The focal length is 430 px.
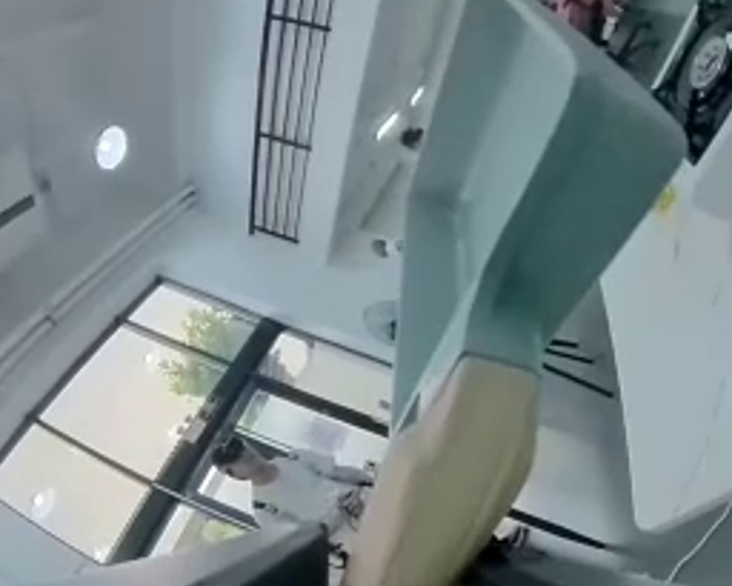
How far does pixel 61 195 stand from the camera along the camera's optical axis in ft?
14.318

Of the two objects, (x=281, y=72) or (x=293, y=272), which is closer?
(x=281, y=72)

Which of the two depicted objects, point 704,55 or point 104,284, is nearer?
point 704,55

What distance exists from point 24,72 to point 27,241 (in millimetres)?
1772

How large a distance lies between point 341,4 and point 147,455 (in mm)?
5095

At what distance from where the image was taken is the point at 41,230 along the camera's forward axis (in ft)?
13.957

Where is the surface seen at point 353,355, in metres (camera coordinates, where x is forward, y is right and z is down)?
(5.433, -0.167, 0.799)

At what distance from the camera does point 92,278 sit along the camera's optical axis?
4758 millimetres

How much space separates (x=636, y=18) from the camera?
271.2 cm

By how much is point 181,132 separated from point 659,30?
222.80 inches

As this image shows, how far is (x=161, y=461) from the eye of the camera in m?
4.017

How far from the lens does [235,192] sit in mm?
6038

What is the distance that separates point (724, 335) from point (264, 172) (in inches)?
232.19

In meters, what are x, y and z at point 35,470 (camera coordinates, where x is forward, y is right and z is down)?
(3.584, -3.364, 1.737)

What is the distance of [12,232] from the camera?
3.898 meters

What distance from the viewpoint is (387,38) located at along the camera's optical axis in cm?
445.9

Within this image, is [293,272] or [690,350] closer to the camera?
[690,350]

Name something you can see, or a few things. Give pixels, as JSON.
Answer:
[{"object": "pan", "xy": [527, 195]}, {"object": "handle", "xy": [398, 538]}]
